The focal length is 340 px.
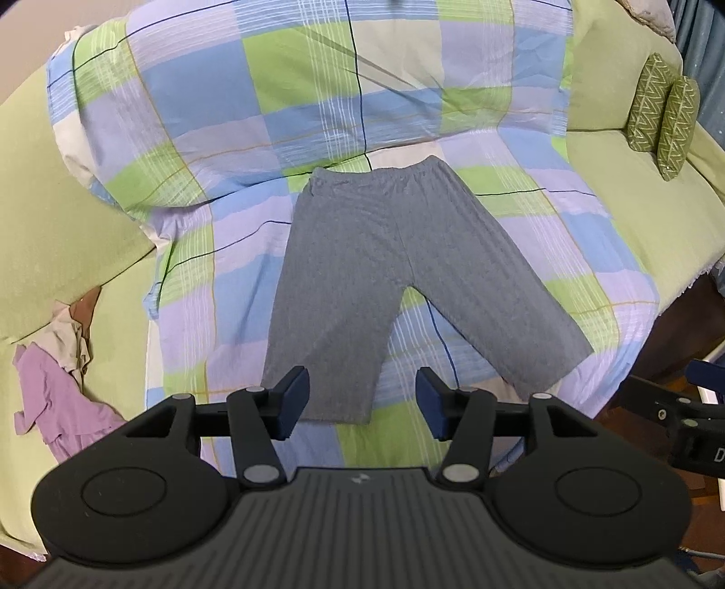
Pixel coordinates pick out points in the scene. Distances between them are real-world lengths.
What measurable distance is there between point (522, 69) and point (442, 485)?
65.6 cm

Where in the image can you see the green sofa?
(635, 217)

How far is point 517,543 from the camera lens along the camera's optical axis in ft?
0.131

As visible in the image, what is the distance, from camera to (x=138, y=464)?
5.4 centimetres

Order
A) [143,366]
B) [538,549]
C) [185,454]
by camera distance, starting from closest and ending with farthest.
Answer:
[538,549] < [185,454] < [143,366]

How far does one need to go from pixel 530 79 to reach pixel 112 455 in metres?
0.711

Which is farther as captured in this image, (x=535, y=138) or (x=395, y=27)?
(x=535, y=138)

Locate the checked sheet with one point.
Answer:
[254,94]

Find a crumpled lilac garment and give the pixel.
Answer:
(59,403)

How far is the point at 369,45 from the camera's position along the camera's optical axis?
0.391m

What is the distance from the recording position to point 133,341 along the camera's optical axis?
1.805 feet

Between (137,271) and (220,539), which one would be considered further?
(137,271)

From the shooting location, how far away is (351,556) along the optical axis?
41 mm

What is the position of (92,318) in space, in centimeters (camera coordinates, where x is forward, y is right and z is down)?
(57.6, -60.5, 4.5)

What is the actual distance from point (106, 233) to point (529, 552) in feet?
2.511

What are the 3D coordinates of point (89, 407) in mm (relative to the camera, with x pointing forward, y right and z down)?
(476, -540, 218)

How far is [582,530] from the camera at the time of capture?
3.8 centimetres

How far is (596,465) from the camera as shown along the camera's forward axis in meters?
0.053

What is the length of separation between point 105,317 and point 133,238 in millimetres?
183

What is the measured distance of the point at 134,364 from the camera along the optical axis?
0.530 metres

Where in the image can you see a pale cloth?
(68,335)
